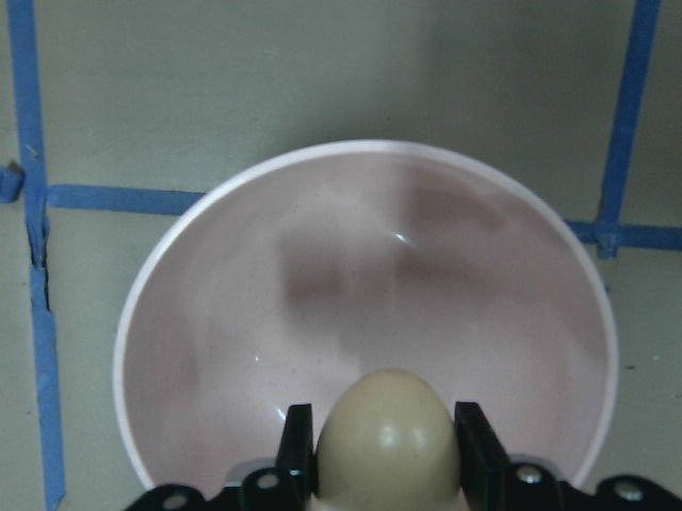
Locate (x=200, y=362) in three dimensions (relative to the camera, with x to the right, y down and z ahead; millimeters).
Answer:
(-58, 43, 198)

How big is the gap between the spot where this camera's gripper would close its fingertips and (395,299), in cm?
6.8

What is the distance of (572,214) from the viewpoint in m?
0.215

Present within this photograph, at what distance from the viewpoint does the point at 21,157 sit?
0.204m

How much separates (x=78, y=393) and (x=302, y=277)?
0.119 meters

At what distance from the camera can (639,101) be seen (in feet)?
0.673

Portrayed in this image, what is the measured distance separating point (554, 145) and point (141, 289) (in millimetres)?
172

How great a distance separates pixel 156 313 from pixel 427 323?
11.1 cm

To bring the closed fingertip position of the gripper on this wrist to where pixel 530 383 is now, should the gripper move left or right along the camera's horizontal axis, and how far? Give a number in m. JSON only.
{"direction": "right", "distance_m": 0.062}

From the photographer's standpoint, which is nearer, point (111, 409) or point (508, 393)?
point (508, 393)

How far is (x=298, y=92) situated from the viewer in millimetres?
202

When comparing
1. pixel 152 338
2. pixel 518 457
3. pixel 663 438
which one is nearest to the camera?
pixel 518 457

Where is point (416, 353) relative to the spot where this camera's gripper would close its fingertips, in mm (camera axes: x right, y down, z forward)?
(19, -14, 58)

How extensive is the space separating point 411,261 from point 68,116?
154 millimetres

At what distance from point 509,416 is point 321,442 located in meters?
0.093

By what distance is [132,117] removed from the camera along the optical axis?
0.202m

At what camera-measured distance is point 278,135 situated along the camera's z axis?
0.205 meters

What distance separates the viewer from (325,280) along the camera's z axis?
21.4 centimetres

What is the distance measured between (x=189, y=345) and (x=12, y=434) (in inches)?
4.52

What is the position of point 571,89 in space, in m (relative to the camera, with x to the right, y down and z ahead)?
(0.093, -0.068, 0.203)

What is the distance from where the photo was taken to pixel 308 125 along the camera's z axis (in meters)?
0.205

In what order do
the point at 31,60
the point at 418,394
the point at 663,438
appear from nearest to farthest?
the point at 418,394
the point at 31,60
the point at 663,438

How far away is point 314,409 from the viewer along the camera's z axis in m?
0.220

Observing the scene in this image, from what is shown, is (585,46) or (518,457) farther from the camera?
(585,46)

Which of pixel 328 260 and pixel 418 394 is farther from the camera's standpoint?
pixel 328 260

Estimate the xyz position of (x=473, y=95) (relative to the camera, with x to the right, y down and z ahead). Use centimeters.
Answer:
(5.3, -6.6, 20.3)

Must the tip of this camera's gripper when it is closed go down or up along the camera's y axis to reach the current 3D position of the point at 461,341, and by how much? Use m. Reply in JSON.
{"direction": "up", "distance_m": 0.021}
